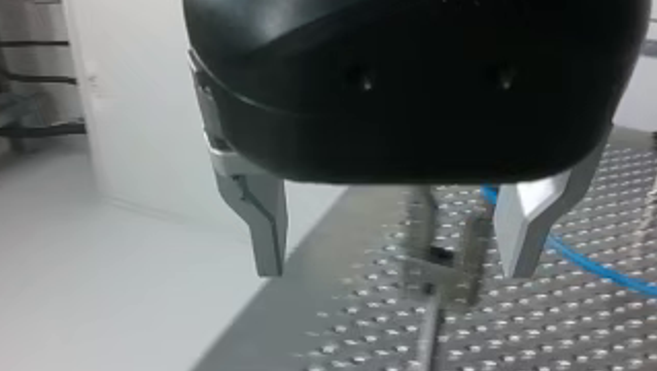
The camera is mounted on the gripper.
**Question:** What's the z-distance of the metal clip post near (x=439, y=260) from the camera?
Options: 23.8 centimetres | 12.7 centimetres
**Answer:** 23.8 centimetres

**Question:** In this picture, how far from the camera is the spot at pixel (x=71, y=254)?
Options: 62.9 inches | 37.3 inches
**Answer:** 62.9 inches

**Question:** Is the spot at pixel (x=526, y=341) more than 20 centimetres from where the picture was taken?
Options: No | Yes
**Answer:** Yes

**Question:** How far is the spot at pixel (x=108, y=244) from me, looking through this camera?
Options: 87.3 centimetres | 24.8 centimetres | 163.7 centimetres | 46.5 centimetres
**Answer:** 163.7 centimetres

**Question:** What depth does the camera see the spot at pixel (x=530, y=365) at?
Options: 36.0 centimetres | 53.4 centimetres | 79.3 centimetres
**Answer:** 36.0 centimetres

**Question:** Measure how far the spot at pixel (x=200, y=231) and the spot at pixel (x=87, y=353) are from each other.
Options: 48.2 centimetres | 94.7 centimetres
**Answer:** 48.2 centimetres

